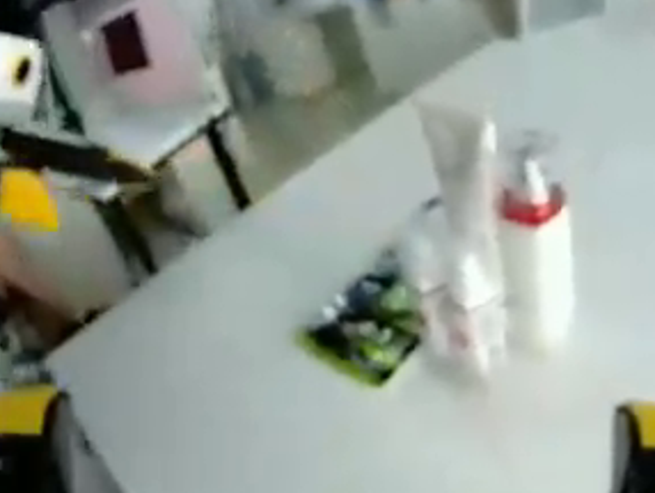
| the surface at (177, 33) depth (from camera) | 70.3 centimeters |
| real distance the surface at (358, 3) to the surface at (640, 308) | 300.2 centimeters |
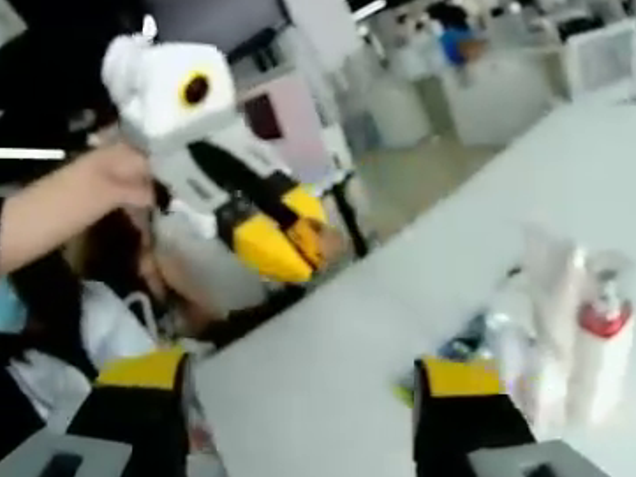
| the surface at (529, 359) depth (from camera) | 22.5 centimeters |
| real distance the surface at (554, 247) to the surface at (487, 310) | 23.6 centimeters |
